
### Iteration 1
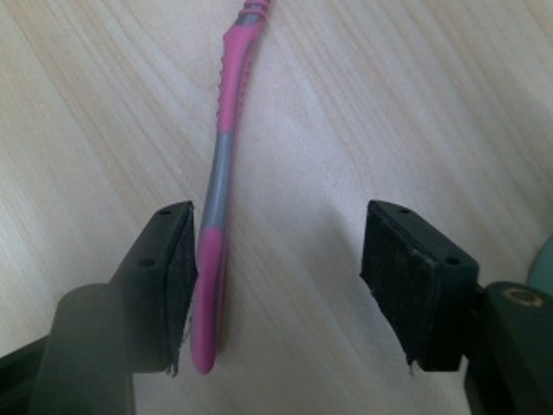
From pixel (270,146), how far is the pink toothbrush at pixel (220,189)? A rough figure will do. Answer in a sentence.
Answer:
The distance is about 1 inch.

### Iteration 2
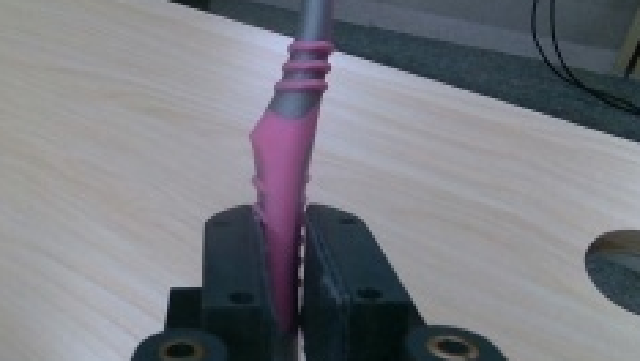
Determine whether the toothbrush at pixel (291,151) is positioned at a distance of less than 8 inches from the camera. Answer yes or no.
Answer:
Yes
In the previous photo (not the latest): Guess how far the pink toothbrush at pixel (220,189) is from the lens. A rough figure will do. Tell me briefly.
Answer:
About 5 inches from the camera.
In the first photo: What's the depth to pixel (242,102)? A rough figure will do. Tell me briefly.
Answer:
Depth: 5 inches.
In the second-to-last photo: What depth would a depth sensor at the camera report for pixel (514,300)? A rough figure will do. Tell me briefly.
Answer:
3 inches or so.
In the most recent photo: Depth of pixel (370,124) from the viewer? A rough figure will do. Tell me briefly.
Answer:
Somewhere near 15 inches.
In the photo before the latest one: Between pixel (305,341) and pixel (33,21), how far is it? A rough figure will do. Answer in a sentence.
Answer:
That's roughly 6 inches.
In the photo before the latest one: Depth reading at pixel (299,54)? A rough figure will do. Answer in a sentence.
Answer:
It's 5 inches away.
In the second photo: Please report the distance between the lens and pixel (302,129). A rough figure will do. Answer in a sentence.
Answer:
I'd estimate 4 inches.
